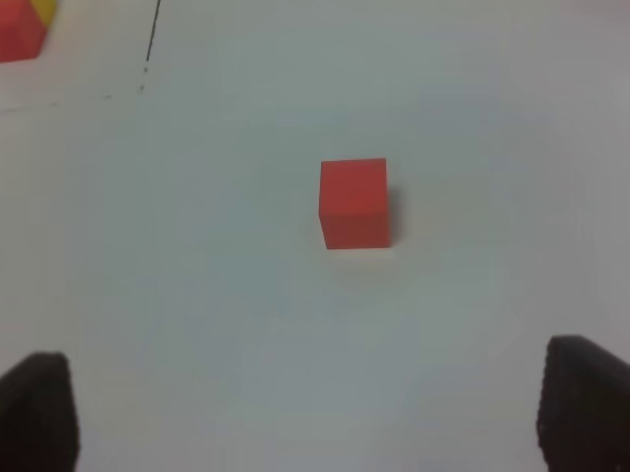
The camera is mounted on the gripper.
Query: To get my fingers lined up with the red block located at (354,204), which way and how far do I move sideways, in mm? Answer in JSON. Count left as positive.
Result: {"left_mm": -50}
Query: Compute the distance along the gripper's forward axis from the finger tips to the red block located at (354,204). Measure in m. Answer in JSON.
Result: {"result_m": 0.265}
